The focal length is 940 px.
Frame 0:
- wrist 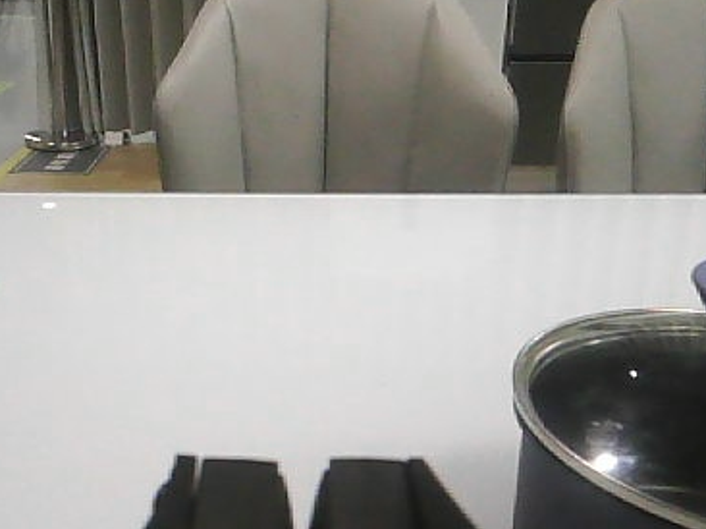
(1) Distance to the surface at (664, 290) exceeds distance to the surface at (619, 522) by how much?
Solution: It's 39.3 cm deeper.
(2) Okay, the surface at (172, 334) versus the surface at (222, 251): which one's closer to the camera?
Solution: The closer one is the surface at (172, 334).
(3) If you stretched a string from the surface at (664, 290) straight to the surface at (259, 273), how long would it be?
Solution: Approximately 29.0 cm.
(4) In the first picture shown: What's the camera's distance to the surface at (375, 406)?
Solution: Approximately 51.7 cm.
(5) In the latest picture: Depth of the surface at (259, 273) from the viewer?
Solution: 69.3 cm or so.
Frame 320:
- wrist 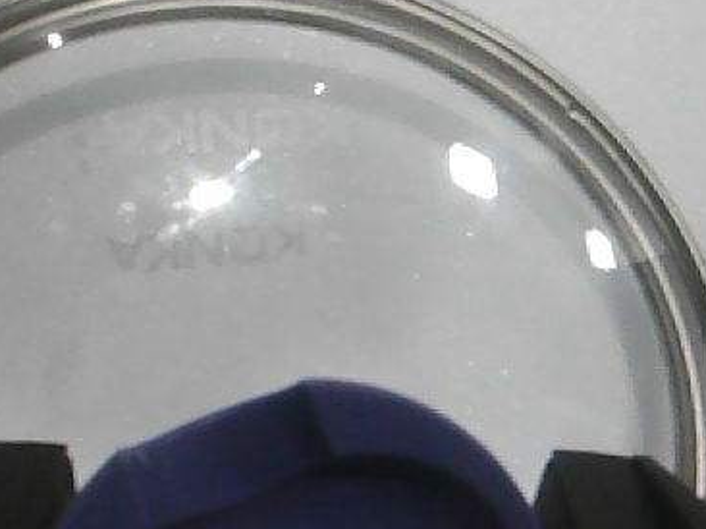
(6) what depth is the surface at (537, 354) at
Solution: 17.8 cm or so.
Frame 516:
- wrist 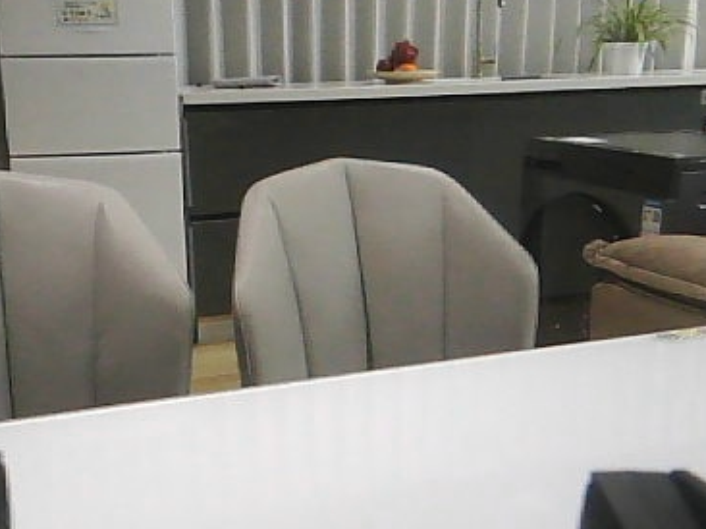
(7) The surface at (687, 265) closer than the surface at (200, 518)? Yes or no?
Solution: No.
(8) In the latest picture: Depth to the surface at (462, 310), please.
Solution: Roughly 146.0 cm.
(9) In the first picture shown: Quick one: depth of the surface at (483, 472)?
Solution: Looks like 46.0 cm.
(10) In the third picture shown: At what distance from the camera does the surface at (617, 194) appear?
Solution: That's 224.9 cm.
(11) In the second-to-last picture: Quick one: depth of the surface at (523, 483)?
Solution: The depth is 18.0 cm.
